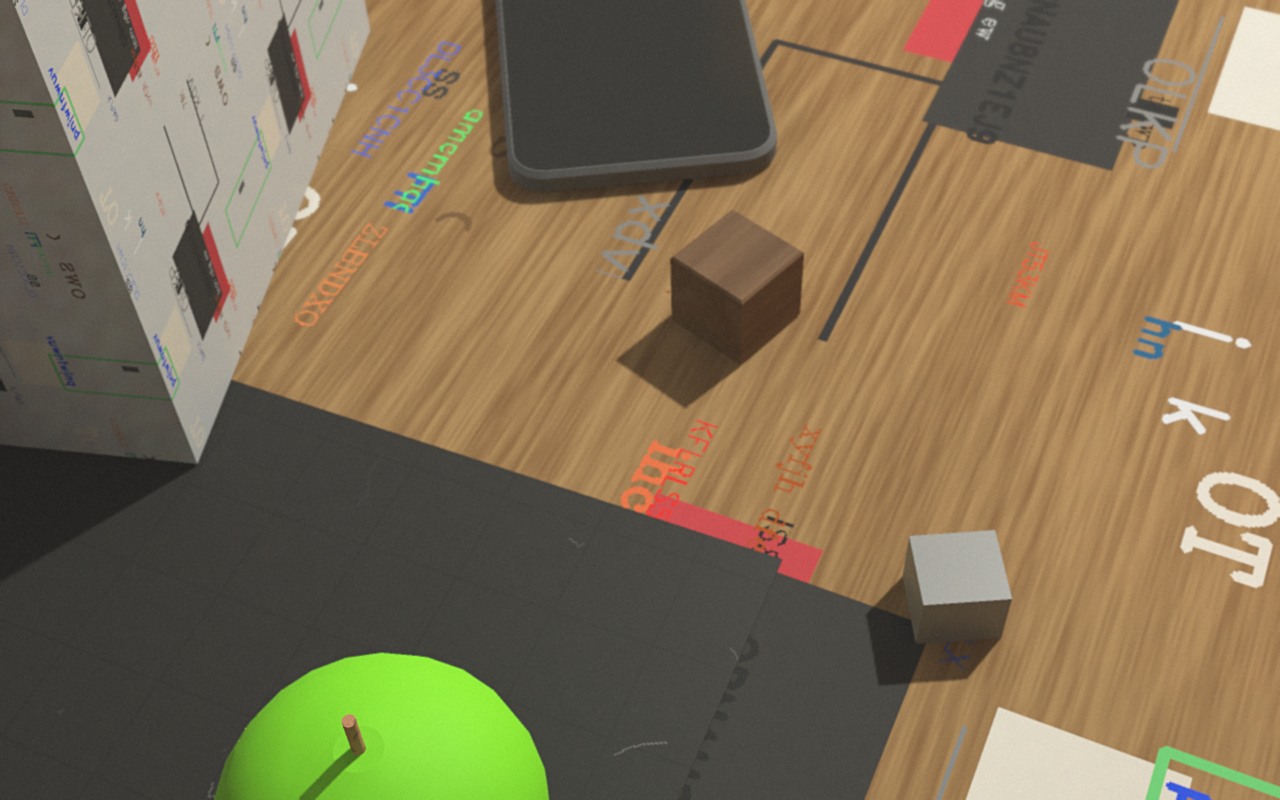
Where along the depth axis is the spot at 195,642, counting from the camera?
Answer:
362 millimetres
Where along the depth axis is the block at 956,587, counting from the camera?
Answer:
347 millimetres
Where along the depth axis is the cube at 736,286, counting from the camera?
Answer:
396 millimetres
